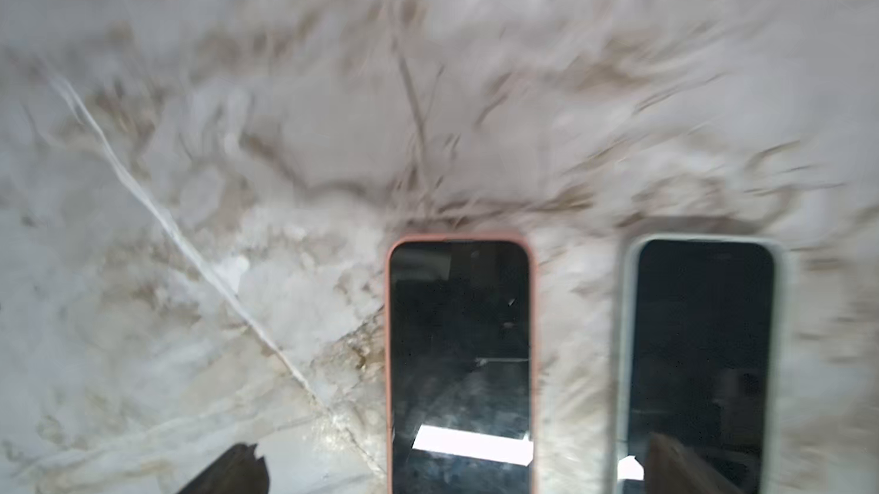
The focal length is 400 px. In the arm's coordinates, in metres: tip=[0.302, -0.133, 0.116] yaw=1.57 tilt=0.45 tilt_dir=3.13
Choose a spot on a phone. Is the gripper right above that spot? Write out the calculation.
Phone: pixel (459, 282)
Where the gripper would land: (454, 342)
Offset right in the picture ≈ 0.003 m
Offset up in the picture ≈ 0.028 m
Picture right, in the arm's axes = (cos(yaw), sin(yaw)) = (cos(1.57), sin(1.57)) = (0.001, 1.000)
Picture up, in the arm's axes = (-sin(yaw), cos(yaw)) = (-1.000, 0.001)
Move = offset right * picture right + offset up * picture up = 0.003 * (0.001, 1.000) + 0.028 * (-1.000, 0.001) = (-0.028, 0.003) m
New position = tip + move = (0.302, -0.133) + (-0.028, 0.003) = (0.274, -0.130) m
Length of the move = sqrt((-0.028)^2 + 0.003^2) = 0.028 m
Lined up (within 0.02 m)? 0.028 >= 0.02, so no
